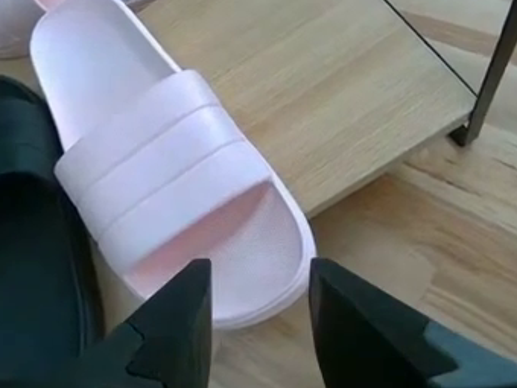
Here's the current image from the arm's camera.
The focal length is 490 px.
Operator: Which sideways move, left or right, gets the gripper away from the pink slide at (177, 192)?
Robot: right
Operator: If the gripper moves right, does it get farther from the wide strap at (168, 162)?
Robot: yes
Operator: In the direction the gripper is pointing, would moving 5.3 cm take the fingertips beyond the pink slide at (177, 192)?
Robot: no
